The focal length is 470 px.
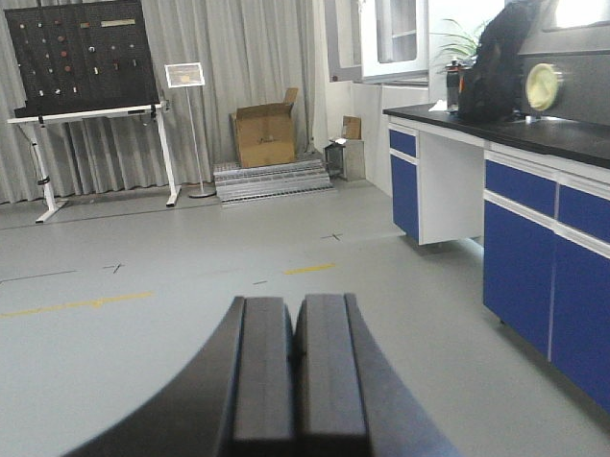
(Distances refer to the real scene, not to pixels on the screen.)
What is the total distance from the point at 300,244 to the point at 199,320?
3.109ft

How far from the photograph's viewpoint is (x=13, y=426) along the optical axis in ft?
5.08

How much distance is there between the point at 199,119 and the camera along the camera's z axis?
449.1cm

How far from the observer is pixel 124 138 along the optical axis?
14.632ft

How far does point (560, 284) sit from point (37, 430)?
1657 mm

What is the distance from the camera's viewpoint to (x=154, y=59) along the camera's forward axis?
424.3 centimetres

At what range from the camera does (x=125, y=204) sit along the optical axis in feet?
13.81

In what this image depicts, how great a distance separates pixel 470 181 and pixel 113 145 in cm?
338.3

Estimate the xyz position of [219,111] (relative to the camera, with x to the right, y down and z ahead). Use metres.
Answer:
(-0.838, -1.147, 4.599)

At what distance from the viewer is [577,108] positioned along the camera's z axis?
1.46 m

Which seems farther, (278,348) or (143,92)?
(143,92)

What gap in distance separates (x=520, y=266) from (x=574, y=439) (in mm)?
524

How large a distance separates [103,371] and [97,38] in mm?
2789

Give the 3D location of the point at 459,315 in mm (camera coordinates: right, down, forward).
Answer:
(623, 349, 1958)

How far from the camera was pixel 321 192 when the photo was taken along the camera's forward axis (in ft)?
13.12

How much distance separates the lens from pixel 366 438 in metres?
0.07

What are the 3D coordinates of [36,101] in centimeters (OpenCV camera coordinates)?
(-208.1, -99.0, 362.9)

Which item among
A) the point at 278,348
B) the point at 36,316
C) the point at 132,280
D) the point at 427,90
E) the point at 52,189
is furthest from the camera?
the point at 52,189

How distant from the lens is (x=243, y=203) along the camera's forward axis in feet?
12.80

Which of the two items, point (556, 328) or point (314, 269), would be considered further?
point (314, 269)

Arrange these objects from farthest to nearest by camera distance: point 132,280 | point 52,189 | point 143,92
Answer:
point 52,189 → point 143,92 → point 132,280

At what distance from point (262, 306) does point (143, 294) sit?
245.3 cm
